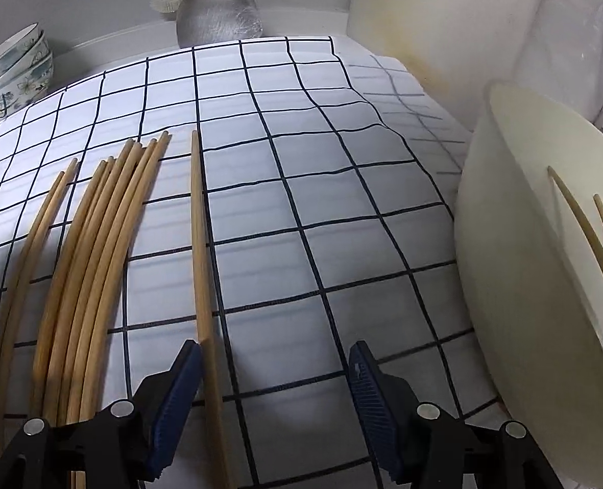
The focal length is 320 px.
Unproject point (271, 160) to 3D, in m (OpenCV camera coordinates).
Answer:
(-0.019, -0.054, 0.196)

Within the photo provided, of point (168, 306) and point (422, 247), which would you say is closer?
point (168, 306)

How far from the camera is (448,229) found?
0.567 ft

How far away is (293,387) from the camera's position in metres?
0.119

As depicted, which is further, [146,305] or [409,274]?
[409,274]

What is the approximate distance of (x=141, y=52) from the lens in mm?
327

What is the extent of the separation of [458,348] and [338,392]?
0.212 ft

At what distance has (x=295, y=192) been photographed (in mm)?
182

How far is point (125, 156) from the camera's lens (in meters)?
0.191

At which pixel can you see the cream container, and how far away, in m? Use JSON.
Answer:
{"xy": [528, 286], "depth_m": 0.089}

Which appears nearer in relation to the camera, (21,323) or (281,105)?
(21,323)

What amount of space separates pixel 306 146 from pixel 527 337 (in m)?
0.172

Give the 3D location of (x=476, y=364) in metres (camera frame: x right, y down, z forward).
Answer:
(0.088, 0.056, 0.129)

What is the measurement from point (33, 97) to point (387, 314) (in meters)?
0.415

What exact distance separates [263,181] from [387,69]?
0.709 feet

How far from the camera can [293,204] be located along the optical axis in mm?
176

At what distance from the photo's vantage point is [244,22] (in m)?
0.275

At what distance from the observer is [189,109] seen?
231 mm

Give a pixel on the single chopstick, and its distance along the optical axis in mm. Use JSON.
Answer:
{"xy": [203, 297], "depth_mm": 137}
